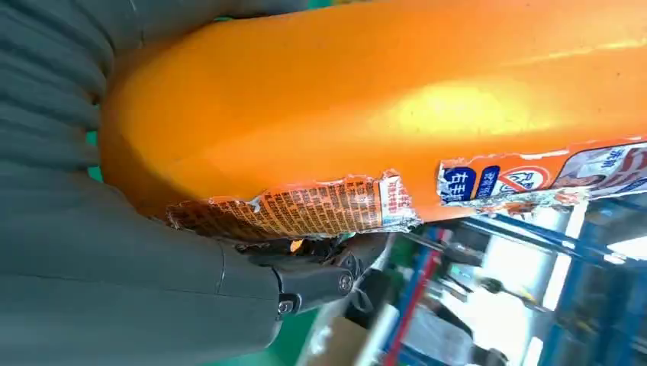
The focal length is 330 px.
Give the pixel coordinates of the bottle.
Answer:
(381, 100)

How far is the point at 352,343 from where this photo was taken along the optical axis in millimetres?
927
